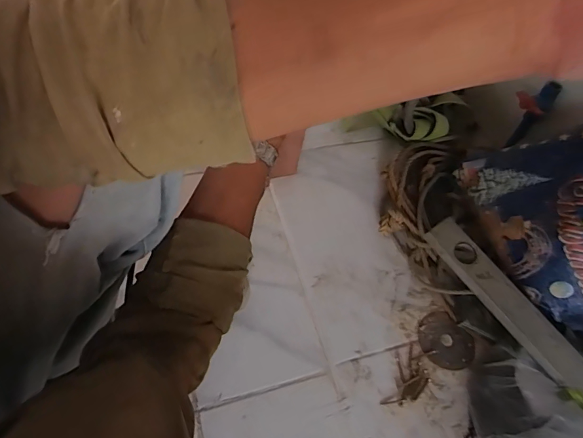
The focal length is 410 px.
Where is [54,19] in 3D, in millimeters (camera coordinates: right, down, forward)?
(-96, -80, 166)

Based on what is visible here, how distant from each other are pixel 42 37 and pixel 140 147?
5.6 centimetres

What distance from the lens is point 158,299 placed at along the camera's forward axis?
13.45 inches

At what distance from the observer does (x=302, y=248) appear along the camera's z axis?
2.284 feet

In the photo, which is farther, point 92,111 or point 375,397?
point 375,397

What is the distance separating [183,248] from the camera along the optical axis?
0.361 meters

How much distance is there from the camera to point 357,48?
6.27 inches

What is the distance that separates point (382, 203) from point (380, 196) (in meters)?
0.019

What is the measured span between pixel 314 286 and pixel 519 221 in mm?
318

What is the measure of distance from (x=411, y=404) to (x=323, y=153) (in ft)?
1.513

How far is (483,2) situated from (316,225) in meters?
0.584

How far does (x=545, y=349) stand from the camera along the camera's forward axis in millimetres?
567

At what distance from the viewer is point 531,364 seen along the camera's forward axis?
1.908 ft

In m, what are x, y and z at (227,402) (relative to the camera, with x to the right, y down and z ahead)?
(-0.088, 0.254, 0.570)

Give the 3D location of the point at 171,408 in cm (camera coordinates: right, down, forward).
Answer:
(-9.0, 14.3, 31.0)

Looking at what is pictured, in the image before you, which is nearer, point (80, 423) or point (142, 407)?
point (80, 423)

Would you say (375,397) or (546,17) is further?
(375,397)

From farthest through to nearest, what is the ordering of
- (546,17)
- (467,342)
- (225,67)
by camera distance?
1. (467,342)
2. (225,67)
3. (546,17)

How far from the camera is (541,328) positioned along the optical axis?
1.902ft

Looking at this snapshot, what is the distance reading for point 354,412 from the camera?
22.22 inches

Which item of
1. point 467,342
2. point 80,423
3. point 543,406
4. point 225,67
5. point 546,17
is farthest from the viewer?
point 467,342

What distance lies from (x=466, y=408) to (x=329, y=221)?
349mm

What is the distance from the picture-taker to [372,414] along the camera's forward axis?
56.2cm
